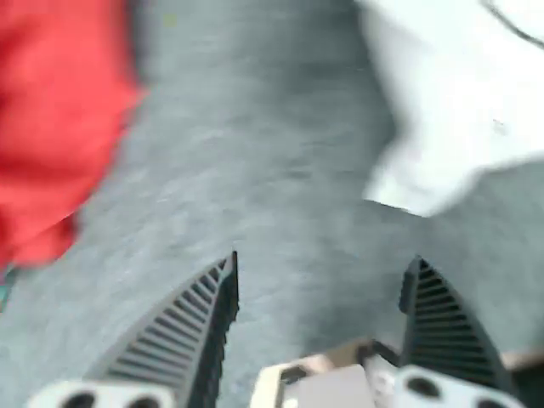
farther object (the bare grey table covering at pixel (x=256, y=162) | pixel (x=274, y=338)):
pixel (x=274, y=338)
farther object (pixel (x=422, y=277) | pixel (x=203, y=31)):
pixel (x=203, y=31)
farther object (pixel (x=23, y=231) | pixel (x=251, y=356)):
pixel (x=251, y=356)
pixel (x=144, y=139) observed depth (inches):
7.6
camera depth of pixel (x=279, y=228) (inches):
8.2
direct distance pixel (x=274, y=338)–the bare grey table covering at pixel (x=256, y=162) (inches):
4.3
